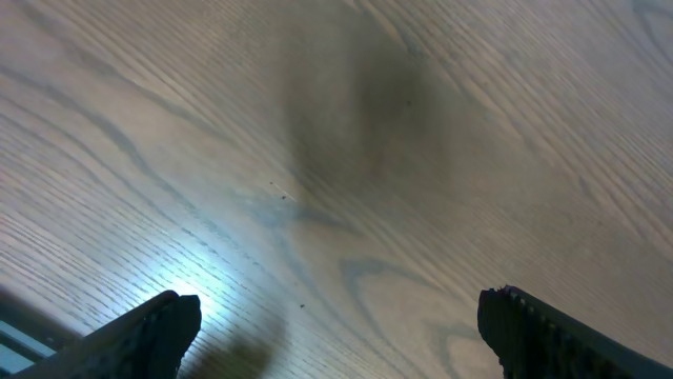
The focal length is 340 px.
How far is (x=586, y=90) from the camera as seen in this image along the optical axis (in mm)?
386

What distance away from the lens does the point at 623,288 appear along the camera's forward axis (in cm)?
37.0

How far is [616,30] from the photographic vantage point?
402 millimetres

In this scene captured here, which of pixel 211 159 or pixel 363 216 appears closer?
pixel 211 159

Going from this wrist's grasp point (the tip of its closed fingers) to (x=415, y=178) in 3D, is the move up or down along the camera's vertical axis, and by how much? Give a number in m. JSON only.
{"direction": "up", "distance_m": 0.045}

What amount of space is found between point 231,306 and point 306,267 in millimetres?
72

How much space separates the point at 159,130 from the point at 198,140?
0.033 meters

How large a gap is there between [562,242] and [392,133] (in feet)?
0.715

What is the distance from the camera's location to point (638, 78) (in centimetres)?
40.2

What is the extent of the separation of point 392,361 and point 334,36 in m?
0.316

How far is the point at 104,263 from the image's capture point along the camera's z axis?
0.279 m

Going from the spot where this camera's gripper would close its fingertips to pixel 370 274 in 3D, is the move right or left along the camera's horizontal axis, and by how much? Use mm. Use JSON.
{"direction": "right", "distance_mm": 31}

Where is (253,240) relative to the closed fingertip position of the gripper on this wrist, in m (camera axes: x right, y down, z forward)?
(-0.074, 0.011, 0.207)

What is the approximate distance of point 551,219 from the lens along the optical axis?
1.186 feet

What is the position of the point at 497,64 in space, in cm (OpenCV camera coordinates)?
(17.2, -13.5, 36.6)

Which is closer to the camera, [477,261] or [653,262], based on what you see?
[477,261]

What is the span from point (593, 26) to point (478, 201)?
26.0 cm

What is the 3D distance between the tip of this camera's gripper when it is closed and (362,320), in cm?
23.8

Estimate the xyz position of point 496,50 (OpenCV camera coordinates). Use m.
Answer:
(0.171, -0.151, 0.368)

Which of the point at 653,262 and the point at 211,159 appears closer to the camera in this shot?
the point at 211,159

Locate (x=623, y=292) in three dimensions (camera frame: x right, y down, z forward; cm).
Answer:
(31.1, 11.2, 37.0)

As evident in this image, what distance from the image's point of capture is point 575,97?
0.382 metres

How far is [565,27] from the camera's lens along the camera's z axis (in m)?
0.388

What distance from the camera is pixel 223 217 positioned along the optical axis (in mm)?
299

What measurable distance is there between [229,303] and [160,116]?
17.3 cm
